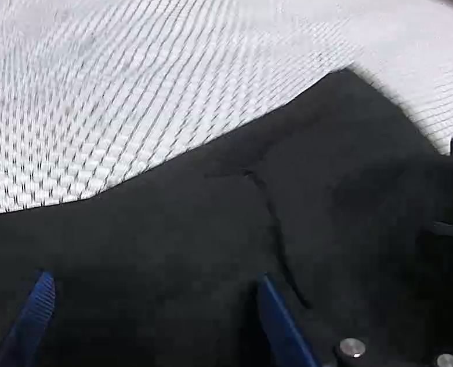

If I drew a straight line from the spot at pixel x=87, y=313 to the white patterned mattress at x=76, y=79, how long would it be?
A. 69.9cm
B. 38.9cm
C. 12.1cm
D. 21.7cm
D

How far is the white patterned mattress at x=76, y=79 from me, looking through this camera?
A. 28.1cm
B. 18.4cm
A

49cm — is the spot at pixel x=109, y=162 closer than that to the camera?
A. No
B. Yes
B

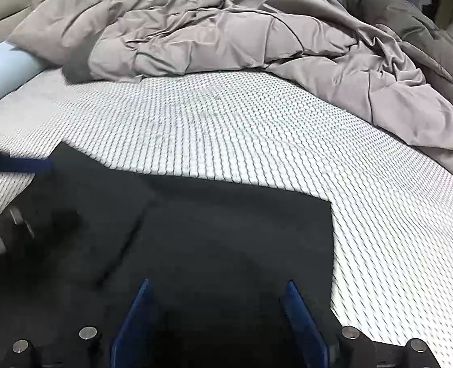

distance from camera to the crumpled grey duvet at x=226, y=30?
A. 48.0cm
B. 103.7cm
A

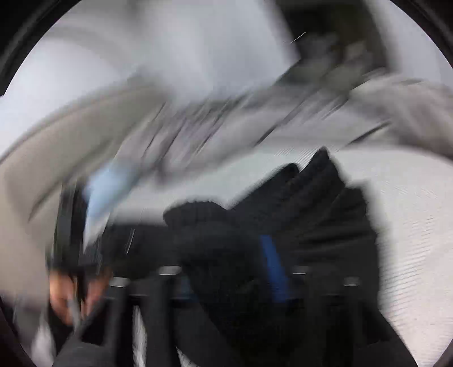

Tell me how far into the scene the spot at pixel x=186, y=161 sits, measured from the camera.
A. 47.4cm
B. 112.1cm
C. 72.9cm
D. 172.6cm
C

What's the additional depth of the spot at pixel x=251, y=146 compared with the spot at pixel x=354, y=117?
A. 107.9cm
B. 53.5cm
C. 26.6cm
C

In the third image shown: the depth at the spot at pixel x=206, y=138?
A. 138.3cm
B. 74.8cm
B

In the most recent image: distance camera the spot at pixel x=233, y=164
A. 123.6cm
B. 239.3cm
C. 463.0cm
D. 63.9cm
D

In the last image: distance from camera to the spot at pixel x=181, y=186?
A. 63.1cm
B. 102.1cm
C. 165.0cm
A

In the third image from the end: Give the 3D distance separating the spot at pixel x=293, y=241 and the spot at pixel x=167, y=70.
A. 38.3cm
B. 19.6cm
B

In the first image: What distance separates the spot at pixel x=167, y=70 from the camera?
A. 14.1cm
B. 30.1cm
B

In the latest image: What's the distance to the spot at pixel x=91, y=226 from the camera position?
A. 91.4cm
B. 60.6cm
B

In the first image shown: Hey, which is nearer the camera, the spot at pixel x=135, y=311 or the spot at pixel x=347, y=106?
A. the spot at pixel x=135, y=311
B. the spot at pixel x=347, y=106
A

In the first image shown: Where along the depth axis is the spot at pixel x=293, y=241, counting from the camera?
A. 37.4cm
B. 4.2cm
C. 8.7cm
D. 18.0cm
D

